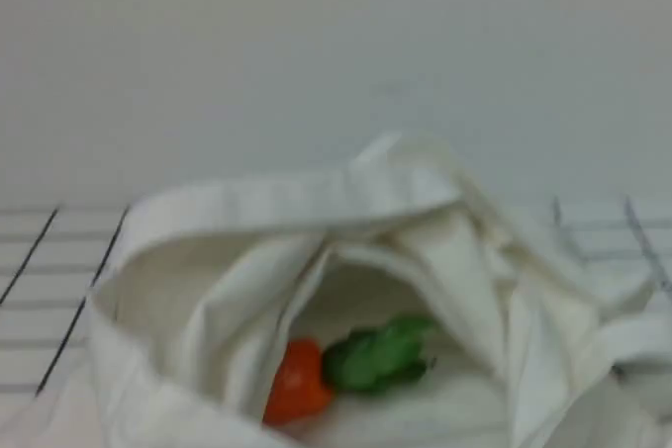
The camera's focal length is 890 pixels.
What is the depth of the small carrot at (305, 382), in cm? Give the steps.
Physical size ≈ 3.7 cm
Opposite edges: (293, 422), (317, 344)
Size in pixels = √((317 − 293)² + (422 − 344)²) = 82 px
Depth = focal length × physical size / size in pixels = 890 × 3.7 / 82 = 40.2 cm
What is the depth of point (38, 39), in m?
0.529
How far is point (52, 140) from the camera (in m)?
0.567
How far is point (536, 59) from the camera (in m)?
0.539
